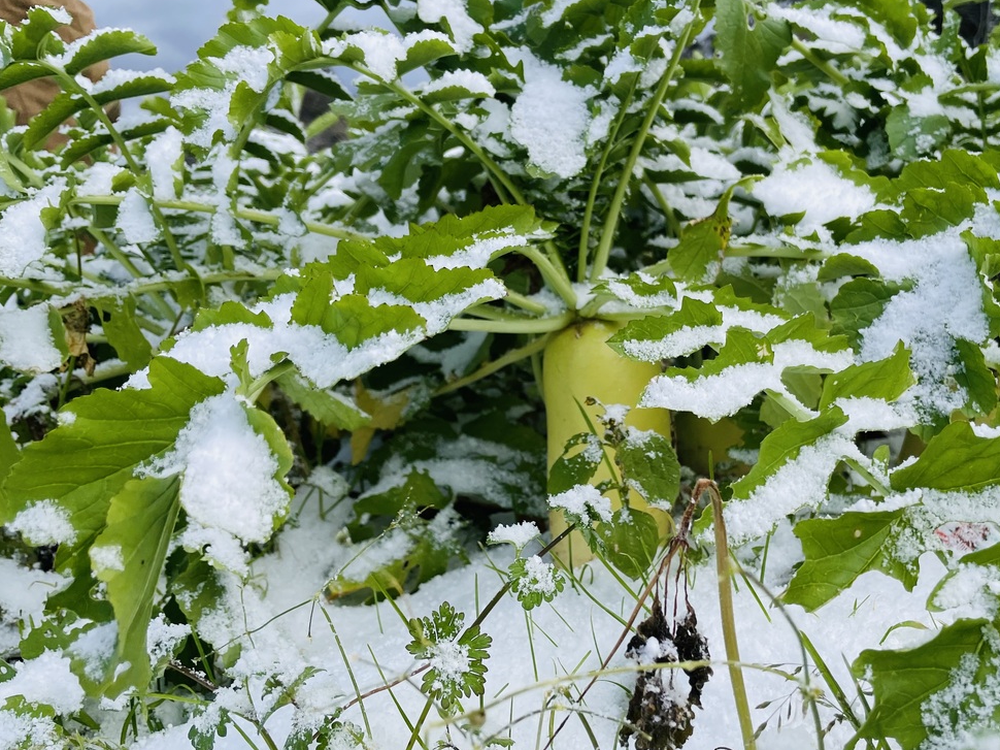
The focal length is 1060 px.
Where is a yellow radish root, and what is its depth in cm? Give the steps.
Location: (603, 383)
Edges: (591, 319), (591, 556)
Size in the image = 556 - 319 = 237 px
Actual size: about 18.0 cm
Depth = focal length * actual size / size in the image = 1060 * 18.0 / 237 = 80.5 cm
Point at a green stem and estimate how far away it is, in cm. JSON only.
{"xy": [729, 629], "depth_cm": 50.0}
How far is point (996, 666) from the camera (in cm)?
43.8
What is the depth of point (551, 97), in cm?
74.9
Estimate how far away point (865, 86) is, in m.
0.944
